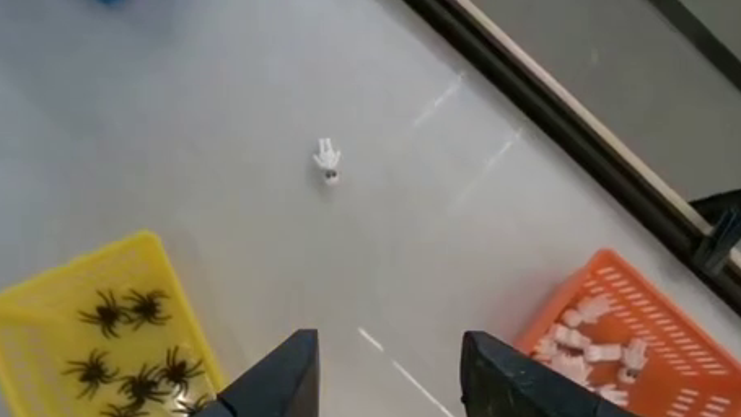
1. How far is it, along the gripper's heading, from the fingertips to the orange basket near 694,388?
Around 24.9 cm to go.
2. If I want the fingers aimed exactly at the black plastic spider near 98,377, how do I shift them without going forward?
The offset is 18.1 cm to the left and 13.5 cm down.
3. How far ahead, along the approach direction, is the black plastic spider near 98,377 from the gripper fingers?
Approx. 21.0 cm.
4. In which lateral direction, left or right, does the yellow basket near 36,333 sit relative to the gripper?
Easy: left.
5. gripper has to go left to reach the orange basket near 694,388? Answer yes or no.
No
